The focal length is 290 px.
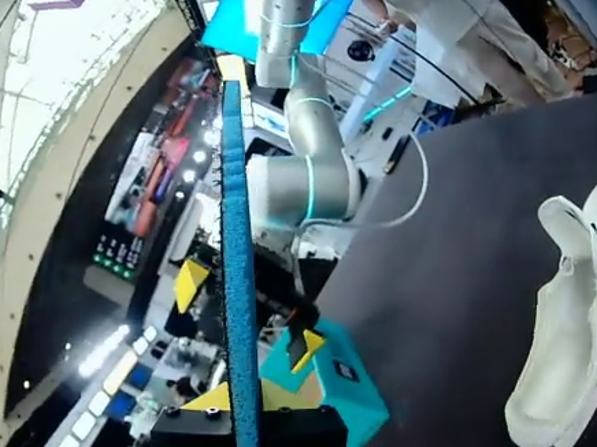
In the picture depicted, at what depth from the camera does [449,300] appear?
43.8cm

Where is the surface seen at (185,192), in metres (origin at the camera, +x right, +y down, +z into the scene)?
(-2.336, -0.710, 5.748)

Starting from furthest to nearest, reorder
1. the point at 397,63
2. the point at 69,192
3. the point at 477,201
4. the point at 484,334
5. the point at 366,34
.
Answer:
1. the point at 69,192
2. the point at 366,34
3. the point at 397,63
4. the point at 477,201
5. the point at 484,334

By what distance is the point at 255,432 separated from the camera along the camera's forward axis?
2.18 inches

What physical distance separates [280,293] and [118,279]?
6548mm

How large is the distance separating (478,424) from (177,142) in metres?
6.381

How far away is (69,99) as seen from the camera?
351.0cm

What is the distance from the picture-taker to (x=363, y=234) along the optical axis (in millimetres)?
951

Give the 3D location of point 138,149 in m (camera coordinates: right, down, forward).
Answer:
(-3.340, -1.720, 5.451)

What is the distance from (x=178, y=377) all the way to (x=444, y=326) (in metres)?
6.240

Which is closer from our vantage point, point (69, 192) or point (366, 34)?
point (366, 34)

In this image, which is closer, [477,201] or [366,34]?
[477,201]

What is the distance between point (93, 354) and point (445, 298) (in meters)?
7.090

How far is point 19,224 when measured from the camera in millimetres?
3303

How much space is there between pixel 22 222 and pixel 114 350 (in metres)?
3.583

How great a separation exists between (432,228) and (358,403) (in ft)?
1.301

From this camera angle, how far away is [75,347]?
15.840ft

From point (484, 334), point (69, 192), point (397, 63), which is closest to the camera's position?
point (484, 334)

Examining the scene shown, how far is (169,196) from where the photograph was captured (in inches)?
223.35

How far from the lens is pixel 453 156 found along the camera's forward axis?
2.082 ft

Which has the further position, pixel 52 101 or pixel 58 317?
pixel 58 317

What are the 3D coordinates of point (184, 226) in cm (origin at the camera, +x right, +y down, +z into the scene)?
(-238.6, 1.9, 576.6)

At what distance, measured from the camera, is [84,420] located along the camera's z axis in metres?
3.621
